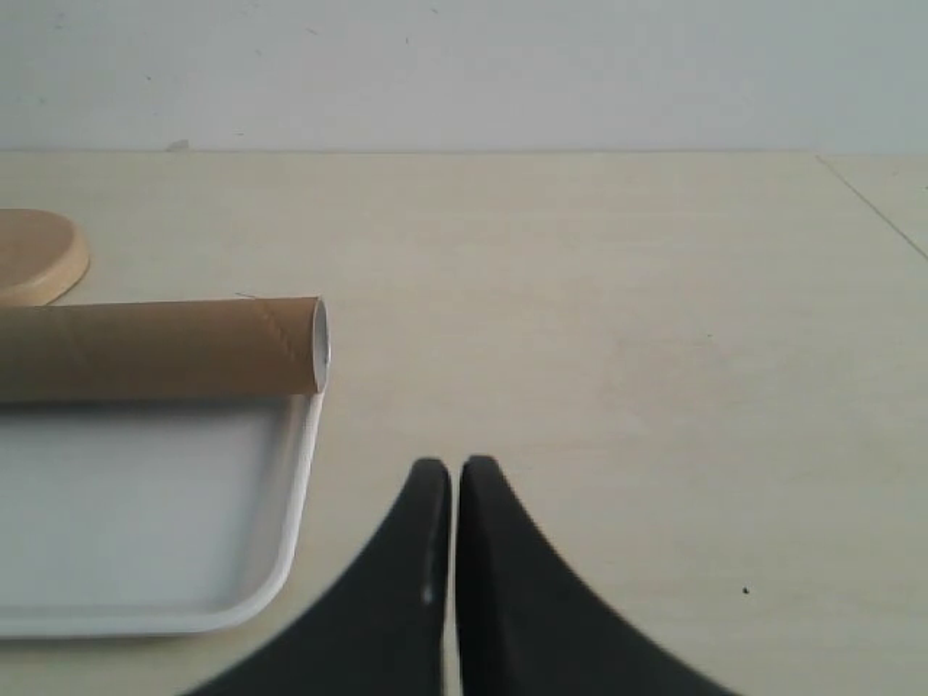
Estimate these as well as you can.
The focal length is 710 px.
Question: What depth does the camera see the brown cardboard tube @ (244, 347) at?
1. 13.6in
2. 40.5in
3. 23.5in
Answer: 1.

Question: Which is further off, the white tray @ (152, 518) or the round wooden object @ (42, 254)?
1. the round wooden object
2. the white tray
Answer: 1.

